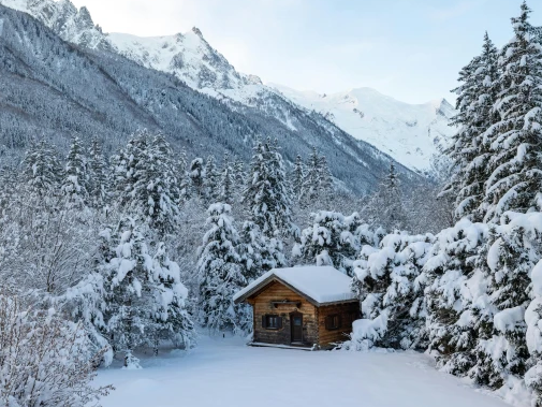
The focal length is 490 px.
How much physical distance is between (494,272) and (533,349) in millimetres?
3476

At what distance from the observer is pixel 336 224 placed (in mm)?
34537

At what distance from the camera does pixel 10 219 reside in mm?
22625

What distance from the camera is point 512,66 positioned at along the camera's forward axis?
22.6m

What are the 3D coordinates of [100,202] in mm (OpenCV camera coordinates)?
(-15541, -90, 45367)

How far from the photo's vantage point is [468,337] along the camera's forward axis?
1761 centimetres

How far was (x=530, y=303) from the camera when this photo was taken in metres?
14.2

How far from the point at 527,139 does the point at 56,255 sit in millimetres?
21312

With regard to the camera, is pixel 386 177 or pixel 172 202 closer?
pixel 172 202

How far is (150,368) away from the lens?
2160 centimetres

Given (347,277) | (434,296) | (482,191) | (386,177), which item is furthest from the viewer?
(386,177)

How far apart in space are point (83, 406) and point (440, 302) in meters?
15.4

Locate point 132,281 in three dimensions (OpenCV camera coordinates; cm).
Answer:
(-629, 356, 2257)

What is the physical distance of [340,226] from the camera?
34715mm

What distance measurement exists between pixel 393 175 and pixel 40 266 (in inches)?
1636

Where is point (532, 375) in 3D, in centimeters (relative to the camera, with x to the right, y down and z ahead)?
(723, 474, 1339)

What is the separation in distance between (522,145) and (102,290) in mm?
19467

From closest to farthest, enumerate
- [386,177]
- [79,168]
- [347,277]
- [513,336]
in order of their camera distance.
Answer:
[513,336] → [347,277] → [79,168] → [386,177]

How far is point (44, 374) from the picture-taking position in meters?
6.33

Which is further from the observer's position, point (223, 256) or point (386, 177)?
point (386, 177)

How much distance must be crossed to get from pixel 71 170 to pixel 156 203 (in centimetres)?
1183

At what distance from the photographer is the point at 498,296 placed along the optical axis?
15.9 metres

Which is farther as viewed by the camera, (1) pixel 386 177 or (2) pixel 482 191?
(1) pixel 386 177
